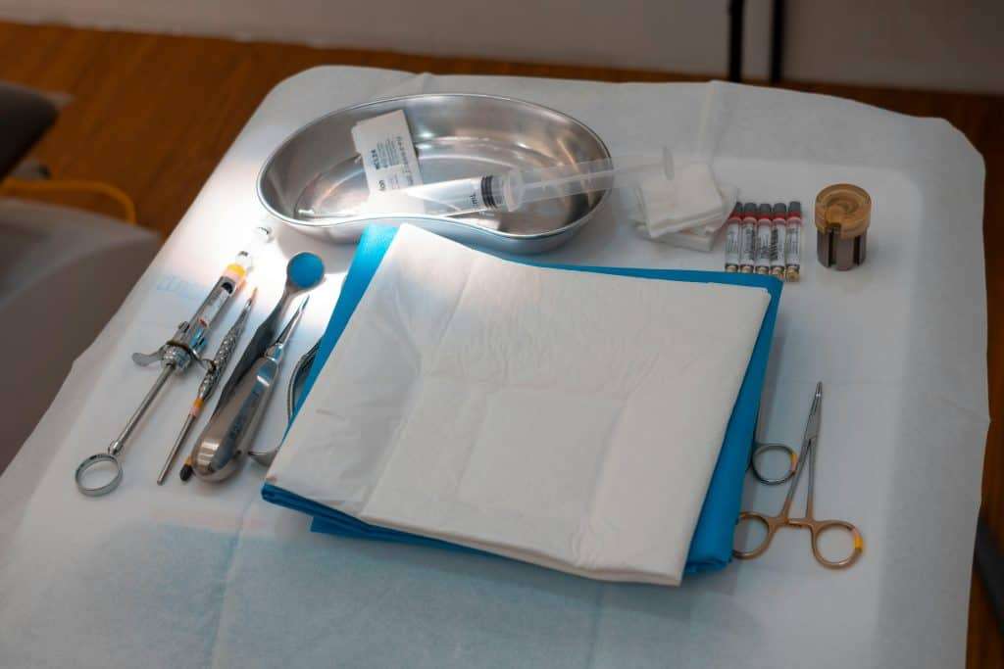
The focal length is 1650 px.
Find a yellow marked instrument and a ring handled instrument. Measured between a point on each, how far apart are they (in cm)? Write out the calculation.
Yellow marked instrument: at (808, 516), depth: about 83.9 cm
Ring handled instrument: at (170, 365), depth: about 94.8 cm
Offset in the image plane: about 35.4 cm
Depth offset = 94.8 - 83.9 = 10.9 cm
Straight-line distance = sqrt(offset in the image plane^2 + depth offset^2) = sqrt(35.4^2 + 10.9^2) = 37.0 cm
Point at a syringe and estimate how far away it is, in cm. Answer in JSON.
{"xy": [504, 187], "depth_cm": 99.2}
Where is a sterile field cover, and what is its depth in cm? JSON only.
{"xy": [526, 410], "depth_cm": 86.3}
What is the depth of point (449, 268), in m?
0.934
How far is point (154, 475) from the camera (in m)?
0.906
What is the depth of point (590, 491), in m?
0.829
